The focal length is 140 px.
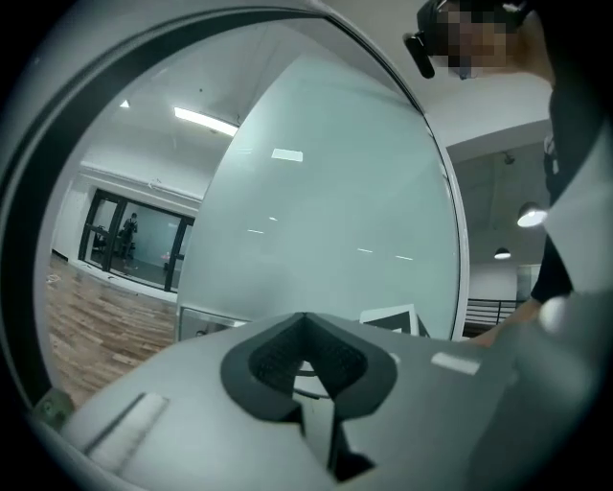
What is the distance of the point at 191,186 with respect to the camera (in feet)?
7.344

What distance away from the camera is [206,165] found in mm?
2250

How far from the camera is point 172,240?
2233 mm

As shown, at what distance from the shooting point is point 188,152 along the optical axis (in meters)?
1.940

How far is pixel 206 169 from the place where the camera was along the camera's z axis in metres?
2.300

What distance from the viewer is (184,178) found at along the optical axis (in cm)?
221.1

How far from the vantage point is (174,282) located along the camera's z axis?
7.670ft

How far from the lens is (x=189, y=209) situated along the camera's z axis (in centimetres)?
233.7
